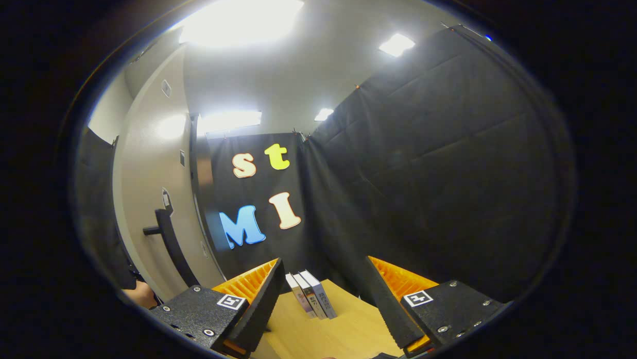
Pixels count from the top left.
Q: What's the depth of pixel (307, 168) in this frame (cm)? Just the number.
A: 131.7
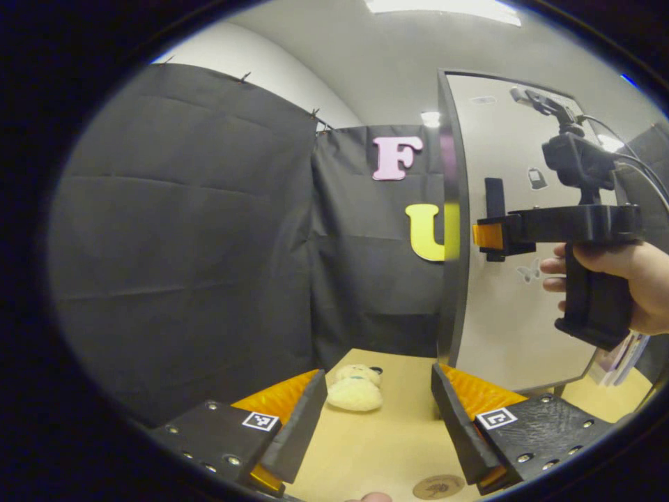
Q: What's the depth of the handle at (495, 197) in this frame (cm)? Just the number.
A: 25.9
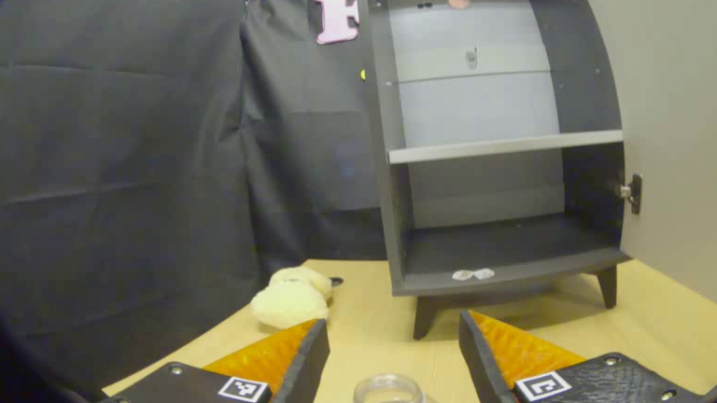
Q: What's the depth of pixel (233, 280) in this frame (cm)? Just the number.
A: 97.8
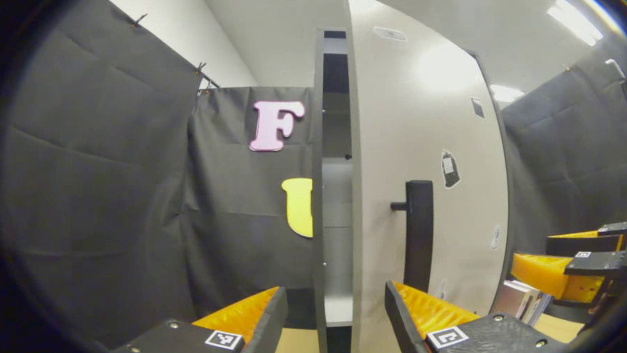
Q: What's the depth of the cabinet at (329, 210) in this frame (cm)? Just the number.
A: 62.0
